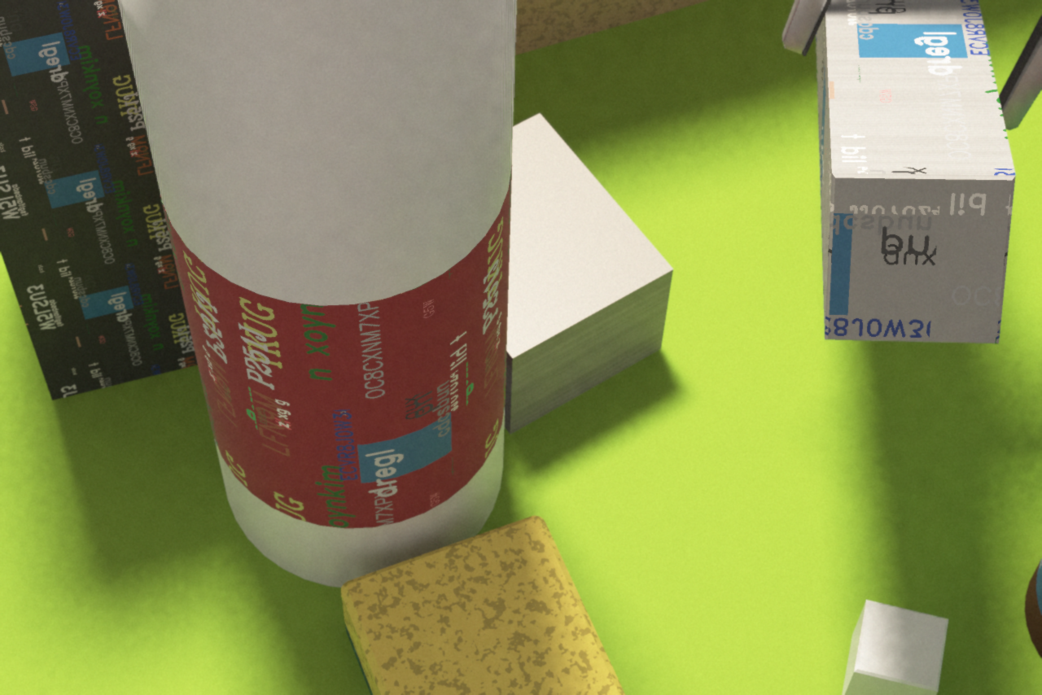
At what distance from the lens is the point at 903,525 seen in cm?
61.1

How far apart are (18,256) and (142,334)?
61 millimetres

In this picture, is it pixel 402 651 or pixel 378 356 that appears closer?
pixel 378 356

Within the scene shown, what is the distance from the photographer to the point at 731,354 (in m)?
0.64

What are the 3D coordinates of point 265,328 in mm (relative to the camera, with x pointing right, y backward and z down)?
(-62, -478, -5)

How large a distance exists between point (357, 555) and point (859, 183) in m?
0.20

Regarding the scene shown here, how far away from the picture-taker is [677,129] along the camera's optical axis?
69.4 cm

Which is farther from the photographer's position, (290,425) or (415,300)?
(290,425)

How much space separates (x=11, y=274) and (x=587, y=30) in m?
0.24

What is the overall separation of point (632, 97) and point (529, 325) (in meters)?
0.14

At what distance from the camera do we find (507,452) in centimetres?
62.2

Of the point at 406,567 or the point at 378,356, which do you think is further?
the point at 406,567

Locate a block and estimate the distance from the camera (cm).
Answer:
(895, 652), 55.9 cm

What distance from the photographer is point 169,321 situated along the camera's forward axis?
0.61 m

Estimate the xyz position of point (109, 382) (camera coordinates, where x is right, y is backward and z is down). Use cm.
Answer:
(-13.2, -62.9, 1.1)

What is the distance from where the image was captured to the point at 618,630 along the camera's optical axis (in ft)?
1.94

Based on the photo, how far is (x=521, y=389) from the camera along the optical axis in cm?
60.6

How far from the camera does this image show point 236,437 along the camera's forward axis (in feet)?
1.78
